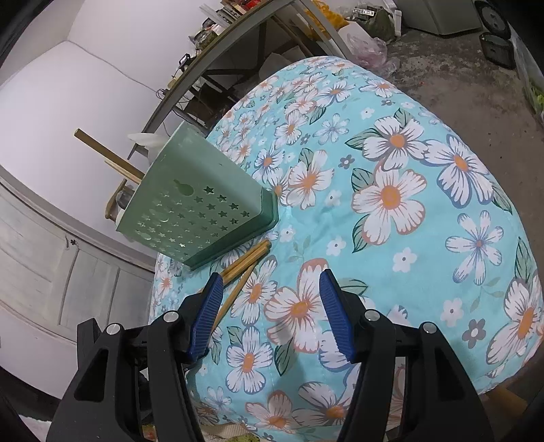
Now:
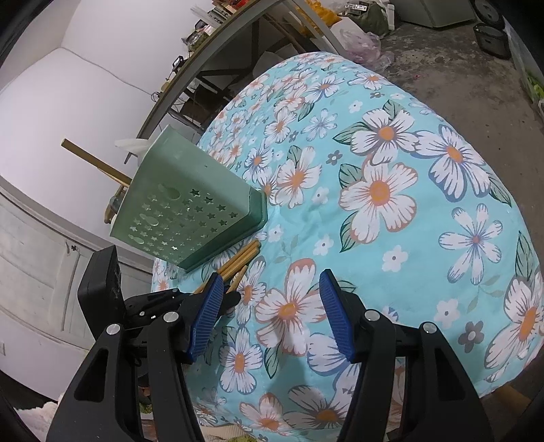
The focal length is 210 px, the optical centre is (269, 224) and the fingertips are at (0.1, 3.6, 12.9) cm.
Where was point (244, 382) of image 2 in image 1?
[252, 381]
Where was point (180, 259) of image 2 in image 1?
[186, 257]
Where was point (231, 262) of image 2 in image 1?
[240, 261]
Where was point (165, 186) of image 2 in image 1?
[178, 182]
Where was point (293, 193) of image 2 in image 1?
[305, 195]
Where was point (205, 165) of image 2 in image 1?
[219, 163]
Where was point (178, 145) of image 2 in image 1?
[194, 142]
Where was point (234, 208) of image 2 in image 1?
[246, 207]
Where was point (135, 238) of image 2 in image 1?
[142, 234]
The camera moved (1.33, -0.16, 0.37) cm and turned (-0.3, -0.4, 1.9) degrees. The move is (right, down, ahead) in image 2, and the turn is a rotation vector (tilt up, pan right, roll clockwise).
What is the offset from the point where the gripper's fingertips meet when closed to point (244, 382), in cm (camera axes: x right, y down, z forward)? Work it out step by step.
In image 1: (252, 381)
Lens distortion: too large to triangulate
Estimated depth ≈ 15.2 cm
Right of the camera ≈ -2.3 cm
Down from the camera ≈ 14.5 cm
Offset = (right, down, depth) − fingertips = (-2.3, 14.5, 15.2) − (0.1, 3.6, 12.9) = (-2.4, 10.9, 2.3) cm
Is that point where the fingertips would close? no
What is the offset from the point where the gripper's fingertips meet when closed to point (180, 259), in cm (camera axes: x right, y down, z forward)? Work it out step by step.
In image 1: (186, 257)
Lens distortion: small
Corrected for the turn = (186, 257) rotated by (0.3, 0.4, -1.9) degrees = (189, 258)
Shift in x = 189 − 180 = 9 px, too small to triangulate
Estimated depth ≈ 29.3 cm
Right of the camera ≈ -13.5 cm
Down from the camera ≈ 5.3 cm
Offset = (right, down, depth) − fingertips = (-13.5, 5.3, 29.3) − (0.1, 3.6, 12.9) = (-13.6, 1.7, 16.4) cm
Is that point where the fingertips would close? no
